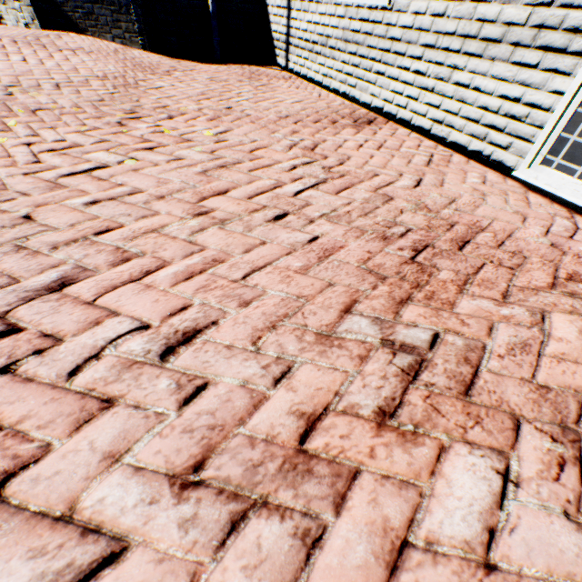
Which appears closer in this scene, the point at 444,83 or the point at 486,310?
the point at 486,310

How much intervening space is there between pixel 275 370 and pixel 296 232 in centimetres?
97

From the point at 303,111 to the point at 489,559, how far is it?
4.27 meters

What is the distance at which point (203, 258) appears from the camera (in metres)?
1.57

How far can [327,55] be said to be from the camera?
4438mm

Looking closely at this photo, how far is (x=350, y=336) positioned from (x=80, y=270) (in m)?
1.34

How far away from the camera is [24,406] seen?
97 centimetres

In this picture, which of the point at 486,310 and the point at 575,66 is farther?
the point at 575,66

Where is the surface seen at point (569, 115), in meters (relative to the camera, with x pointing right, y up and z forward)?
(2.14, 1.35, 2.24)

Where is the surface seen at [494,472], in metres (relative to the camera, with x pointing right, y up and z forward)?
(0.67, -0.60, 0.96)

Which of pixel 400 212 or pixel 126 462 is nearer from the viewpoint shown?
pixel 126 462

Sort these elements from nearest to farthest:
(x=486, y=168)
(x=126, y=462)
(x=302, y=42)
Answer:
(x=126, y=462) → (x=486, y=168) → (x=302, y=42)

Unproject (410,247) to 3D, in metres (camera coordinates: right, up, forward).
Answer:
(0.75, 0.27, 1.82)

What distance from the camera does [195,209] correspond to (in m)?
1.90

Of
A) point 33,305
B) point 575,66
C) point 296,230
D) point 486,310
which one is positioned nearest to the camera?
point 33,305

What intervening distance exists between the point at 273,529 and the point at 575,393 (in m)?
1.30

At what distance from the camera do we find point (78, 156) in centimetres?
228

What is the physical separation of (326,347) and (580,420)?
100 centimetres

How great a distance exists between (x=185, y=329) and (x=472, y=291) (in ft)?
4.89

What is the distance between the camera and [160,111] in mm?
3213

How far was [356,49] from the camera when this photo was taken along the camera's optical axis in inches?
154

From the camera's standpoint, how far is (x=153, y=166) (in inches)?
89.4

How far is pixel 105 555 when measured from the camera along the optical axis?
74 cm
